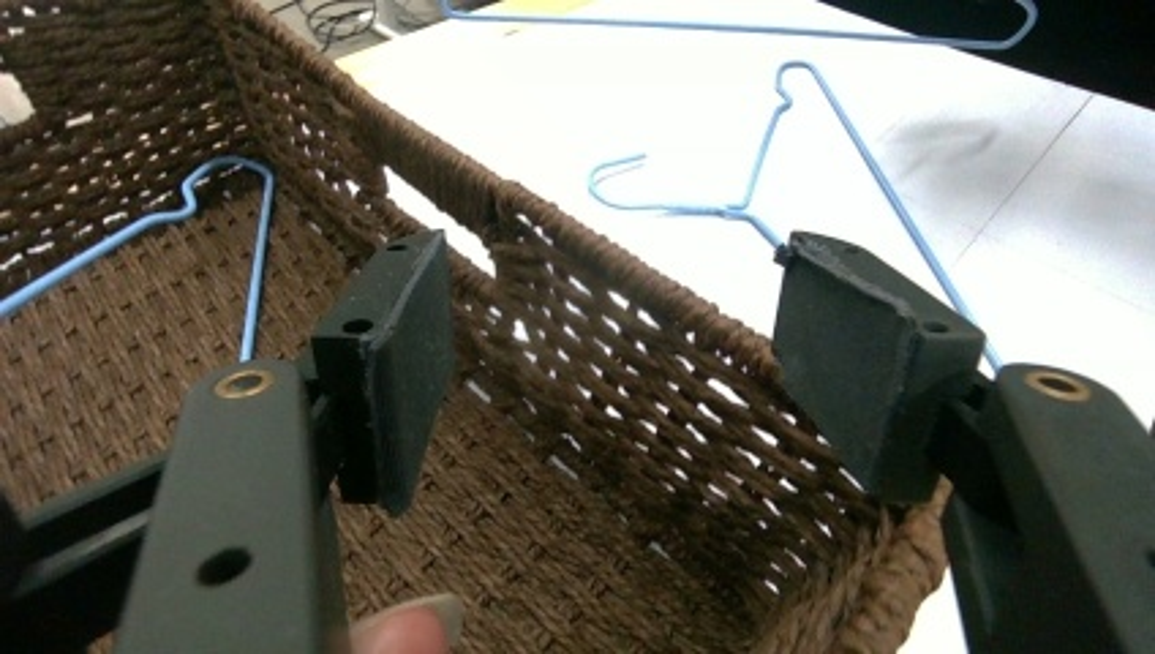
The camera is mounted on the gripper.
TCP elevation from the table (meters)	0.150
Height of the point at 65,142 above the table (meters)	0.059
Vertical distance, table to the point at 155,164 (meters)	0.033
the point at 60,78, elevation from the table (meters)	0.086
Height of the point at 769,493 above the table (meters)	0.077
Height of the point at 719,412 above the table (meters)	0.091
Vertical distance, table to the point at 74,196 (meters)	0.032
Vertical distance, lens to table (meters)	0.229
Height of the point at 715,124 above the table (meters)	0.000
